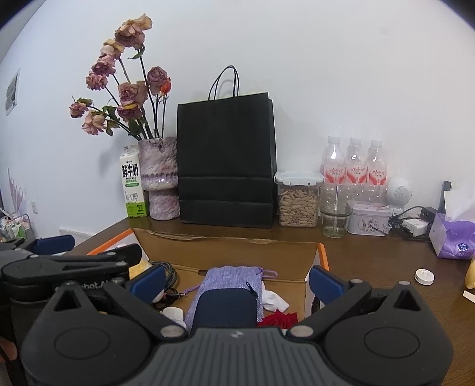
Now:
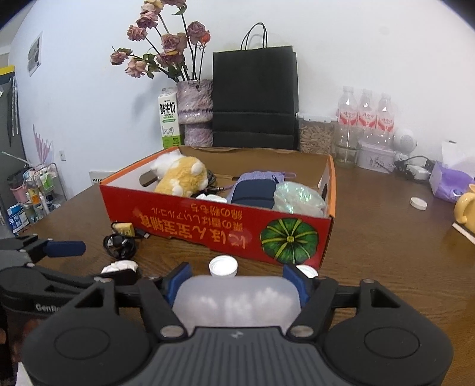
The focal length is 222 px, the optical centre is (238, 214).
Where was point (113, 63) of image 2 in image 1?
[72, 115]
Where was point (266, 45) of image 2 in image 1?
[237, 93]
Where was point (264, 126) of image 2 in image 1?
[237, 194]
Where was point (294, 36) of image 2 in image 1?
[269, 78]
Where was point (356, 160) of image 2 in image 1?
[346, 226]
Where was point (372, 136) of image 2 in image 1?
[362, 193]
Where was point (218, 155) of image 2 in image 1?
[181, 243]
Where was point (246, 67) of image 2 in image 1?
[214, 121]
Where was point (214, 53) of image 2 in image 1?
[179, 105]
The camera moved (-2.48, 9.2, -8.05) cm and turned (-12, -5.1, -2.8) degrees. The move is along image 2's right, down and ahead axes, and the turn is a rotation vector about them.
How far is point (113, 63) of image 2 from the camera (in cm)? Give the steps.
Same point in image 1: (72, 115)
Lens distortion: too large to triangulate
Estimated depth ≈ 54.6 cm
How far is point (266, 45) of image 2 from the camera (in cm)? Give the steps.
Same point in image 1: (237, 93)
Lens distortion: too large to triangulate
Estimated depth ≈ 53.6 cm
